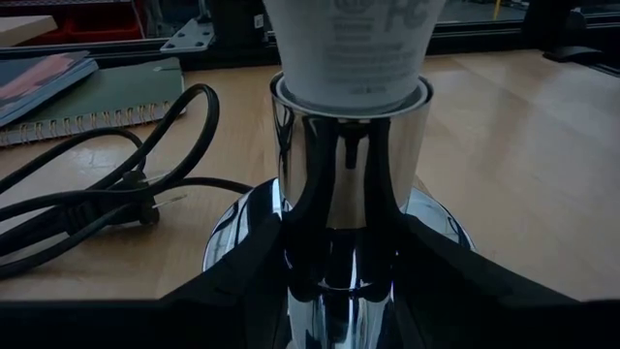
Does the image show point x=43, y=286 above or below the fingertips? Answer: Below
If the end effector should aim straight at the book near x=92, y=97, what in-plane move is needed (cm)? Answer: Left 22.5 centimeters, then up 2.4 centimeters
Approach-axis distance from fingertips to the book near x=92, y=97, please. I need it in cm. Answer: 21.3 centimeters
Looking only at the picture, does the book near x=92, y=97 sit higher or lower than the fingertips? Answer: Higher
